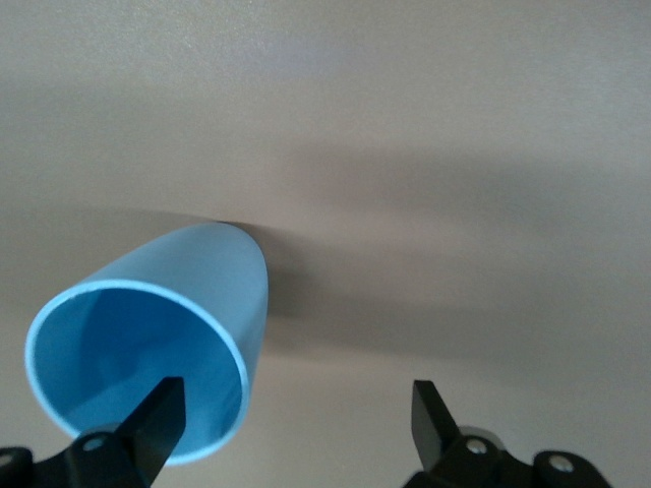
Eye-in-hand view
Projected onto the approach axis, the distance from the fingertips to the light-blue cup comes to 0.03 m.
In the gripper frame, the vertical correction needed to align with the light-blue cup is 0.01 m up.
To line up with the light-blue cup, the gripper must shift left.
